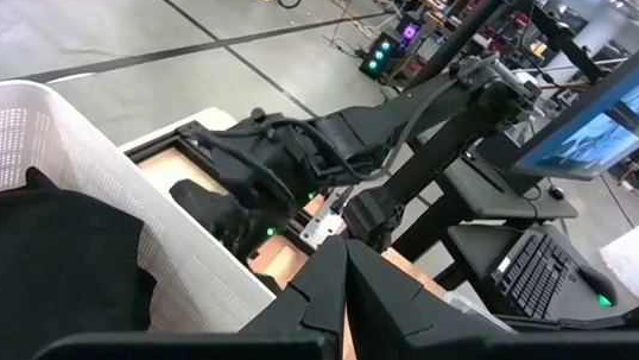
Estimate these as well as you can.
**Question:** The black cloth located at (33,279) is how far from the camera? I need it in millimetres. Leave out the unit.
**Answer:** 319

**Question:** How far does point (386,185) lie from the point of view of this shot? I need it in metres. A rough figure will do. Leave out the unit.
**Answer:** 0.62

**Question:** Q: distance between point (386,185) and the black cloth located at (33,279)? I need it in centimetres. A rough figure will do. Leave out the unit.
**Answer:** 47

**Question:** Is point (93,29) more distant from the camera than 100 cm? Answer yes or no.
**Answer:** Yes

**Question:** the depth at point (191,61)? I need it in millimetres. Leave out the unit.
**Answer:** 2595

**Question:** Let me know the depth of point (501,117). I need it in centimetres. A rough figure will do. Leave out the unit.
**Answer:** 51

